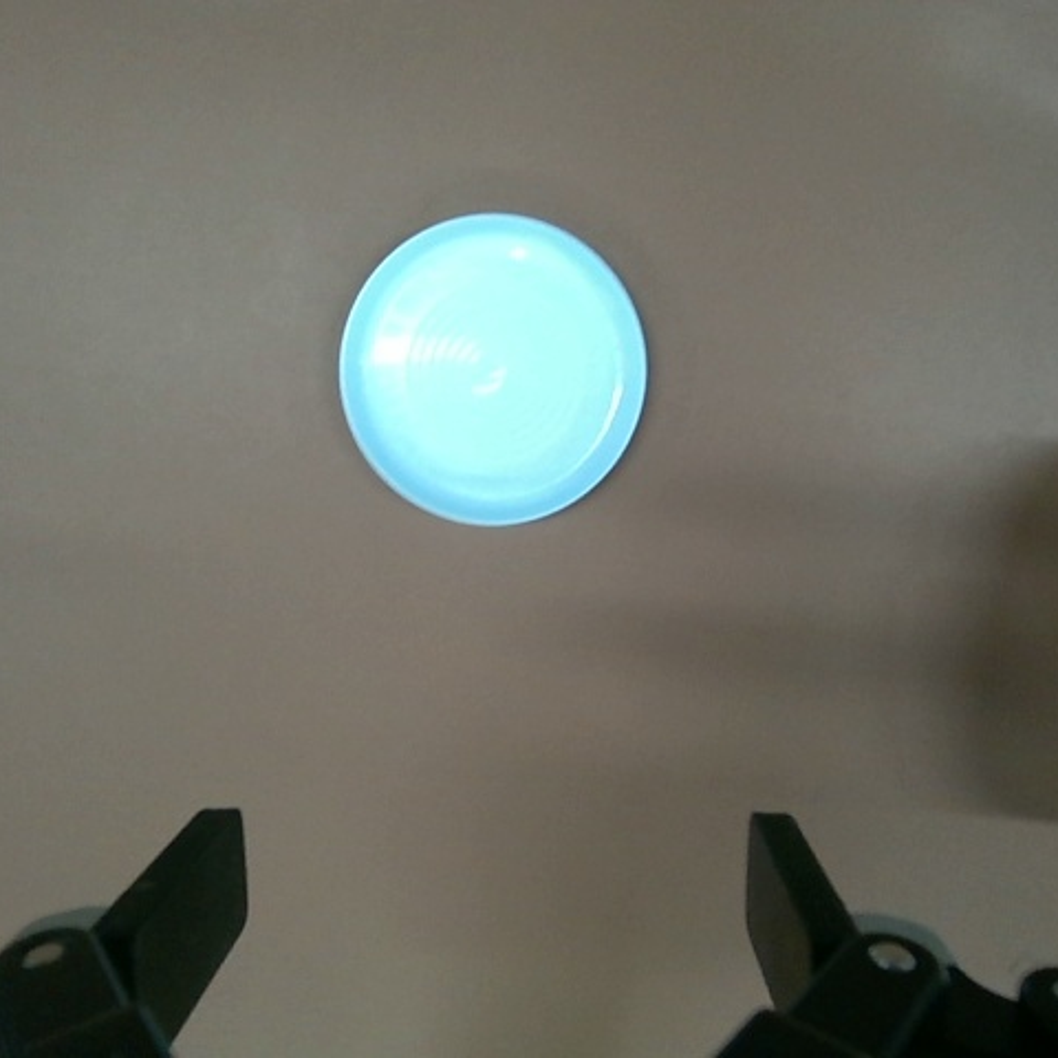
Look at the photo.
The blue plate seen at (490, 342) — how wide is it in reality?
18.5 cm
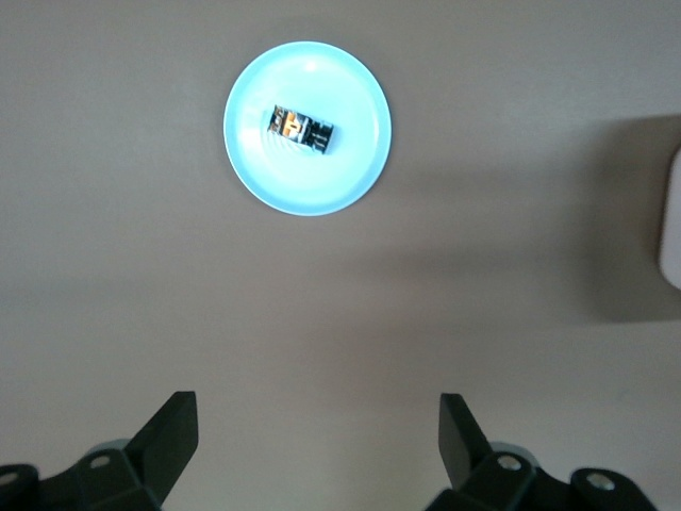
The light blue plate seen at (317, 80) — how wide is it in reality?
18.4 cm
